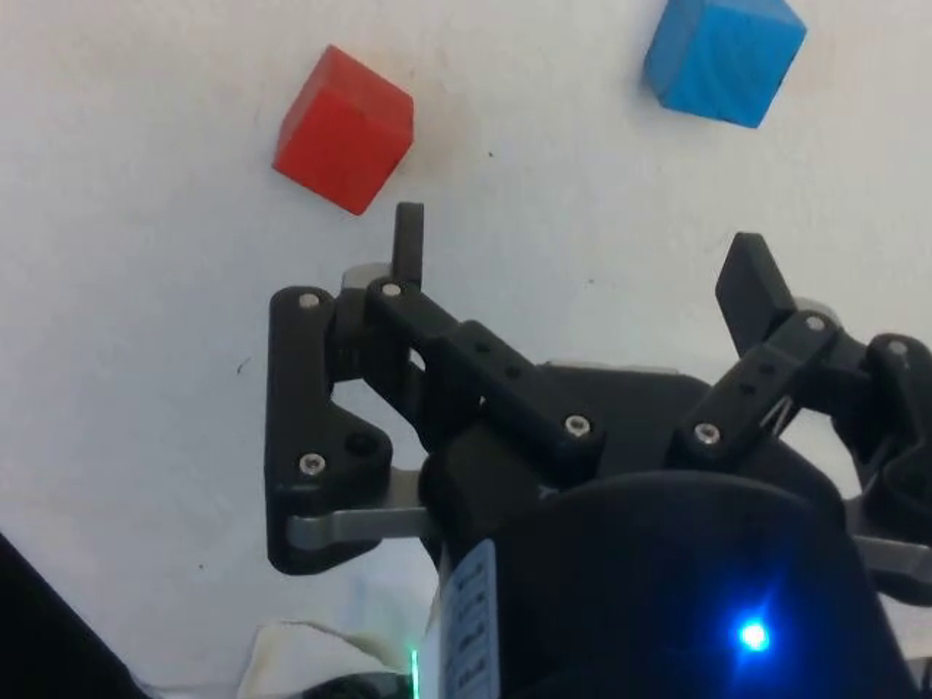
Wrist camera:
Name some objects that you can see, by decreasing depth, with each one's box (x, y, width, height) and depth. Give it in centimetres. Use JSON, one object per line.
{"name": "red cube", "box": [274, 45, 140, 169], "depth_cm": 40.5}
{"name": "blue cube", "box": [645, 0, 162, 128], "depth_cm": 39.0}

